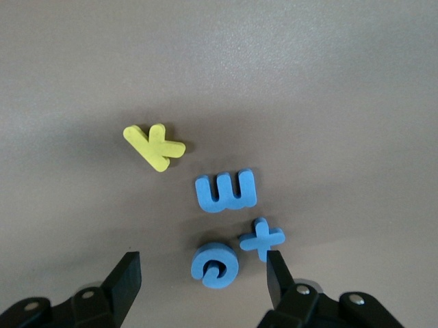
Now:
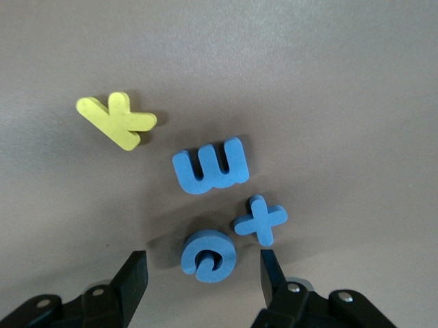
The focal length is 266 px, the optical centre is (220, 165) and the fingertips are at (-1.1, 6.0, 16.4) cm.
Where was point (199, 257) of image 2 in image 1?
[207, 265]
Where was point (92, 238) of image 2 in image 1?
[118, 240]
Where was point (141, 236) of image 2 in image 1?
[159, 242]
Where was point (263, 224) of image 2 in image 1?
[264, 243]
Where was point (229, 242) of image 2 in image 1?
[234, 255]
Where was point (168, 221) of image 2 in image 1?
[184, 232]
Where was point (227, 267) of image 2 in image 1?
[230, 276]
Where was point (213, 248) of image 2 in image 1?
[219, 259]
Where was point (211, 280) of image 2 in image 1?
[216, 286]
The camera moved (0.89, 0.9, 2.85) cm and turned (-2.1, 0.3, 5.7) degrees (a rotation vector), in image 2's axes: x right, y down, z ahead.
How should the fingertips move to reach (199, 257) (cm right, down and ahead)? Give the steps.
In image 1: (207, 265)
Lens distortion: small
Without the rotation = (207, 265) rotated by (2.1, -0.3, -5.7) degrees = (215, 255)
Parallax in x = 215 - 199 = 16 px
Pixels from centre = 215 - 220 = -5 px
Depth = (focal length * move right - pixels from centre * move ahead) / parallax = (266 * 0.89 - (-5) * 2.85) / 16 = (236.74 - (-14.25)) / 16 = 250.99 / 16 = 15.7 cm
Right of the camera = (x - centre x) * depth / focal length = (199 - 220) * 15.7 / 266 = -1.2 cm
Down from the camera = (y - centre y) * depth / focal length = (257 - 165) * 15.7 / 266 = 5.4 cm
Offset = (right, down, depth) - fingertips = (-1.2, 5.4, 15.7) - (-1.1, 6.0, 16.4) = (-0.1, -0.6, -0.7) cm
Is that point where the fingertips would close? yes
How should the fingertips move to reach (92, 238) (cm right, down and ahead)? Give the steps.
In image 1: (118, 240)
Lens distortion: small
Without the rotation = (118, 240) rotated by (2.1, -0.3, -5.7) degrees = (125, 239)
Parallax in x = 125 - 92 = 33 px
Pixels from centre = 125 - 220 = -95 px
Depth = (focal length * move right - pixels from centre * move ahead) / parallax = (266 * 0.89 - (-95) * 2.85) / 33 = (236.74 - (-270.75)) / 33 = 507.49 / 33 = 15.4 cm
Right of the camera = (x - centre x) * depth / focal length = (92 - 220) * 15.4 / 266 = -7.4 cm
Down from the camera = (y - centre y) * depth / focal length = (238 - 165) * 15.4 / 266 = 4.2 cm
Offset = (right, down, depth) - fingertips = (-7.4, 4.2, 15.4) - (-1.1, 6.0, 16.4) = (-6.3, -1.8, -1.0) cm
Is that point where the fingertips would close? no
